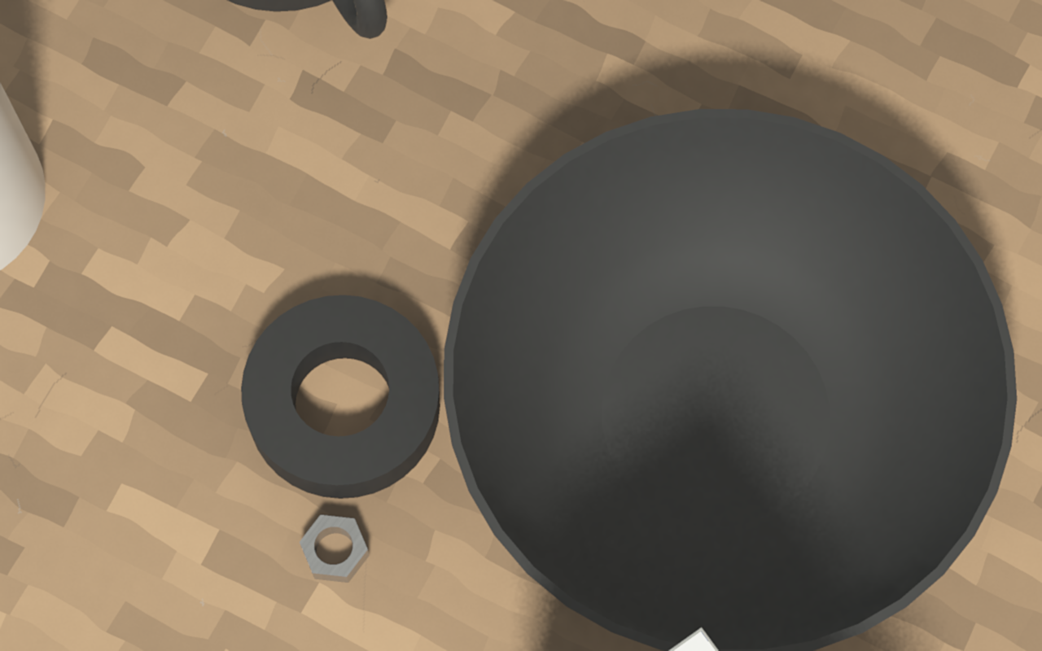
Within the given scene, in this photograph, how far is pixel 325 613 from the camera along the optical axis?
0.75m

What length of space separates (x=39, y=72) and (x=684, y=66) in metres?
0.23

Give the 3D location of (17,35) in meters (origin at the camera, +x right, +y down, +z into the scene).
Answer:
(-0.176, -0.102, 0.810)

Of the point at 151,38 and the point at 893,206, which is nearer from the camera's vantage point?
the point at 893,206

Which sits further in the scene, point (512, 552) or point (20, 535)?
point (20, 535)

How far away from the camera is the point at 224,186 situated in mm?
794

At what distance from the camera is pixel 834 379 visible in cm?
77.0

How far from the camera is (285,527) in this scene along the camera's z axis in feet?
2.49

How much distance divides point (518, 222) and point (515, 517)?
0.10 meters

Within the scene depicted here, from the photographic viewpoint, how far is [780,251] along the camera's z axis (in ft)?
2.54

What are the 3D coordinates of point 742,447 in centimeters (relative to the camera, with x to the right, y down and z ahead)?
(7.3, 4.0, 76.4)

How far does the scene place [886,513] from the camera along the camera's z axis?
74.3 cm

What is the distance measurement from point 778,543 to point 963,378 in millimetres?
80

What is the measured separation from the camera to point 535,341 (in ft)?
2.49

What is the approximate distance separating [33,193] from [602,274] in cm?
19.2

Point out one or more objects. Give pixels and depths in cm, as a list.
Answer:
- nut (326,529): 74.9 cm
- bowl (729,382): 77.0 cm

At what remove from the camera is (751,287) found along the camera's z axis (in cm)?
77.9

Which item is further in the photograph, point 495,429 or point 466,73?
point 466,73
